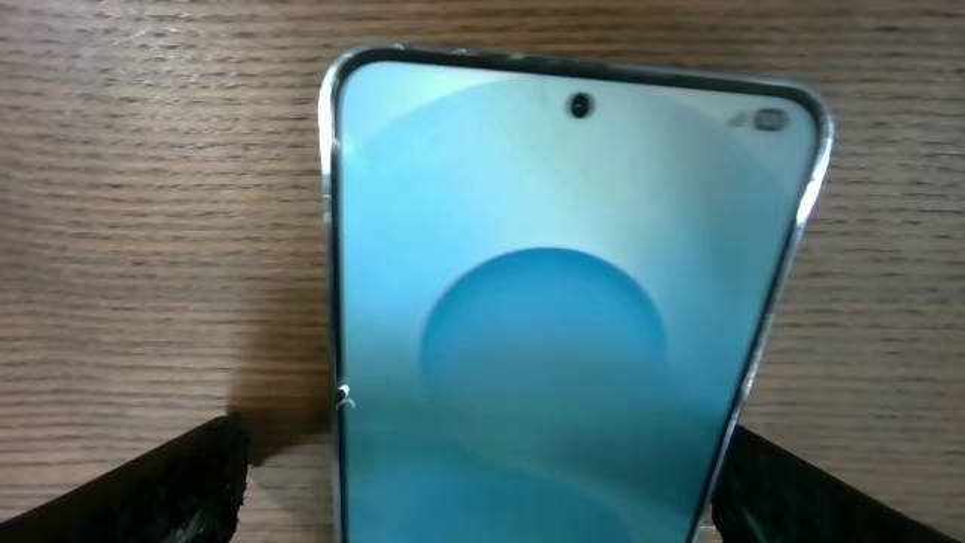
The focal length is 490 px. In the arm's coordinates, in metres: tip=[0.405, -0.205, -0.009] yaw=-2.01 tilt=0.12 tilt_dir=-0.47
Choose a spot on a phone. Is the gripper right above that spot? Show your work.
Phone: pixel (570, 196)
Going straight down, the gripper lands at: (478, 445)
Offset right in the image ≈ 0.012 m
Offset up in the image ≈ 0.051 m
Image right, in the arm's axes = (cos(yaw), sin(yaw)) = (cos(-2.01), sin(-2.01)) = (-0.425, -0.905)
Image up, in the arm's axes = (-sin(yaw), cos(yaw)) = (0.905, -0.425)
Move = offset right · image right + offset up · image up = 0.012 · (-0.425, -0.905) + 0.051 · (0.905, -0.425) = (0.041, -0.033) m
Goal = tip + move = (0.405, -0.205) + (0.041, -0.033) = (0.446, -0.238) m
Length of the move = √(0.041² + (-0.033)²) = 0.053 m
Lined up (within 0.02 m)? 0.053 ≥ 0.02, so no
